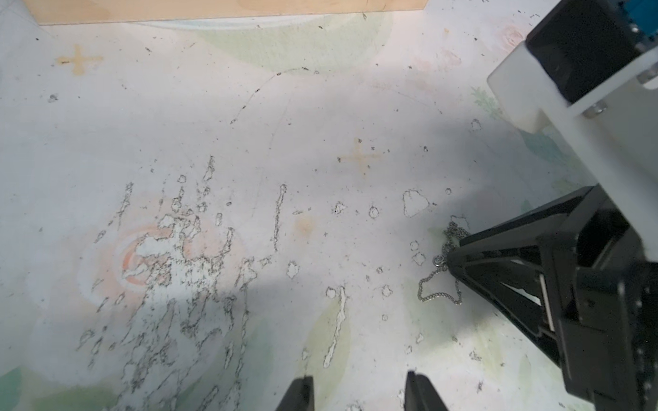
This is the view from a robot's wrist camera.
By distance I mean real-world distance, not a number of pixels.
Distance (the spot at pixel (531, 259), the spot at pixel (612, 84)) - 83 mm
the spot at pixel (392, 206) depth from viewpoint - 211 mm
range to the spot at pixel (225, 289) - 174 mm
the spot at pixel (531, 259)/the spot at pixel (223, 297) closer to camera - The spot at pixel (531, 259)
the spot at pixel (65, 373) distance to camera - 150 mm
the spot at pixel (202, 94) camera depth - 216 mm
